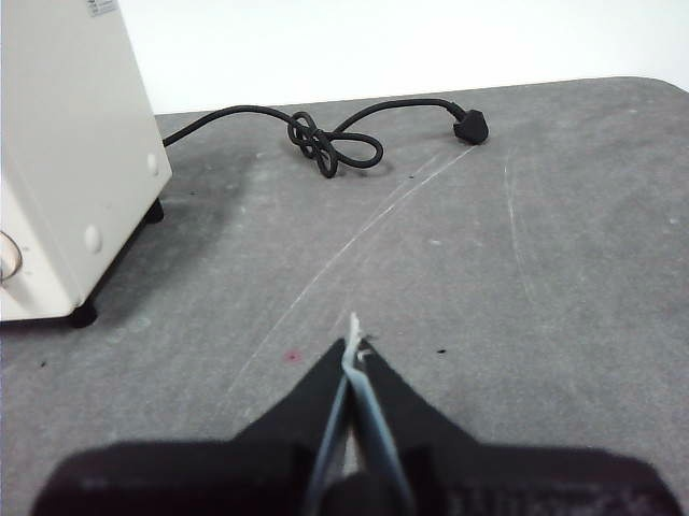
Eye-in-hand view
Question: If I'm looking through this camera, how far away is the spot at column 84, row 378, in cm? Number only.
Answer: 28.9

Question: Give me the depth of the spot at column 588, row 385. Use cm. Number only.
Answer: 25.7

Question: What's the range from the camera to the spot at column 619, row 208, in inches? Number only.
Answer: 15.8

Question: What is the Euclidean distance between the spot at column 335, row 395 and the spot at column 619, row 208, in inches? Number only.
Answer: 15.1

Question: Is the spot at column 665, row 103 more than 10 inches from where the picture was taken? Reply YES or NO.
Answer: YES

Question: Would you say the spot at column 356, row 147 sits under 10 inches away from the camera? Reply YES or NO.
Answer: NO

